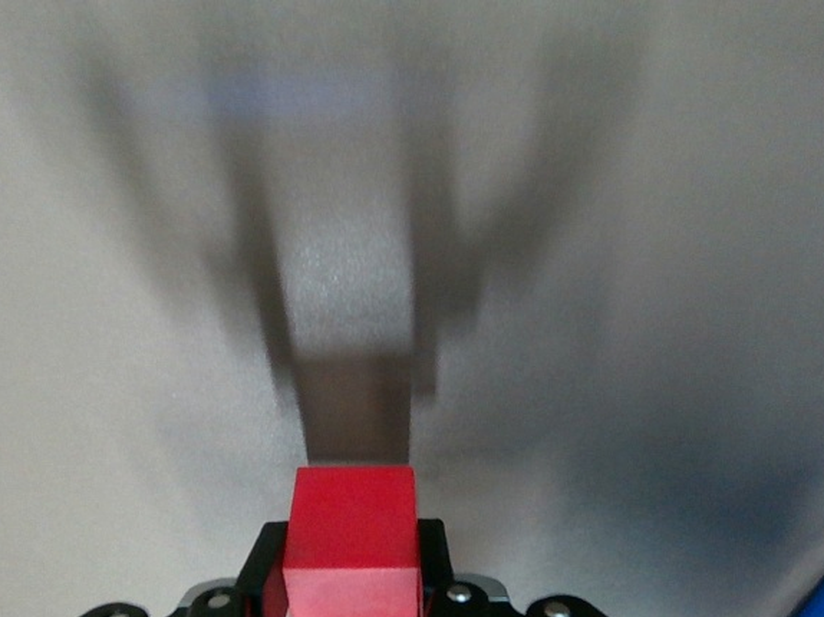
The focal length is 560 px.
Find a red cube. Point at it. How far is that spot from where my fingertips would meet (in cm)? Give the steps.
Where the fingertips would meet: pixel (353, 548), depth ≈ 16.4 cm
Red cube: pixel (350, 551), depth ≈ 14.4 cm
Forward = object depth - fingertip depth = 14.4 - 16.4 = -2.0 cm
Right of the fingertips ≈ 0.1 cm
Down from the fingertips ≈ -0.7 cm
Total distance = √(forward² + right² + down²) = √((-2.0)² + 0.1² + (-0.7)²) = 2.1 cm
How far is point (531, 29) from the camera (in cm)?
12.2
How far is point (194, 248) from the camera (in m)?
0.146
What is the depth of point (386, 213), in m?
0.144
